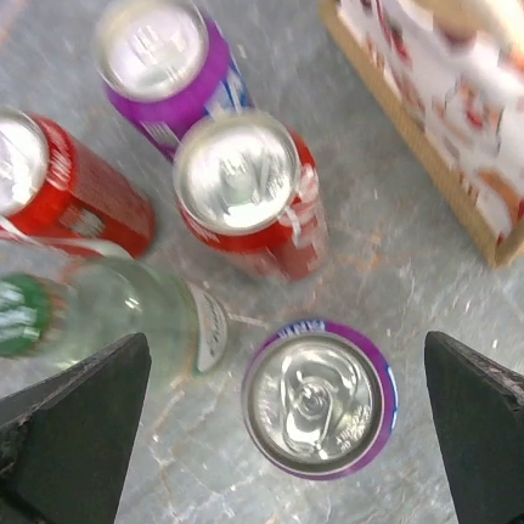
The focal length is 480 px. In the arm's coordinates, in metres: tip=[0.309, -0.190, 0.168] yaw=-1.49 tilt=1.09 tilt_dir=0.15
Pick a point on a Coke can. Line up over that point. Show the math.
Coke can: at (15, 170)
Going straight down, the gripper lands at: (299, 350)
Offset right in the picture ≈ -0.132 m
Offset up in the picture ≈ 0.085 m
Picture right, in the arm's axes = (cos(yaw), sin(yaw)) = (cos(-1.49), sin(-1.49)) = (0.081, -0.997)
Picture up, in the arm's axes = (-sin(yaw), cos(yaw)) = (0.997, 0.081)
Move = offset right · picture right + offset up · picture up = -0.132 · (0.081, -0.997) + 0.085 · (0.997, 0.081) = (0.074, 0.138) m
Goal = tip + move = (0.309, -0.190) + (0.074, 0.138) = (0.383, -0.052) m
Distance to move = √(0.074² + 0.138²) = 0.157 m
Lined up already (within 0.02 m)? 0.157 ≥ 0.02, so no
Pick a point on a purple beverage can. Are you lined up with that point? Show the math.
Purple beverage can: at (167, 65)
Going straight down, the gripper lands at: (299, 350)
Offset right in the picture ≈ -0.059 m
Offset up in the picture ≈ 0.131 m
Picture right, in the arm's axes = (cos(yaw), sin(yaw)) = (cos(-1.49), sin(-1.49)) = (0.081, -0.997)
Picture up, in the arm's axes = (-sin(yaw), cos(yaw)) = (0.997, 0.081)
Move = offset right · picture right + offset up · picture up = -0.059 · (0.081, -0.997) + 0.131 · (0.997, 0.081) = (0.126, 0.069) m
Goal = tip + move = (0.309, -0.190) + (0.126, 0.069) = (0.435, -0.121) m
Distance to move = √(0.126² + 0.069²) = 0.144 m
Lined up (within 0.02 m)? 0.144 ≥ 0.02, so no
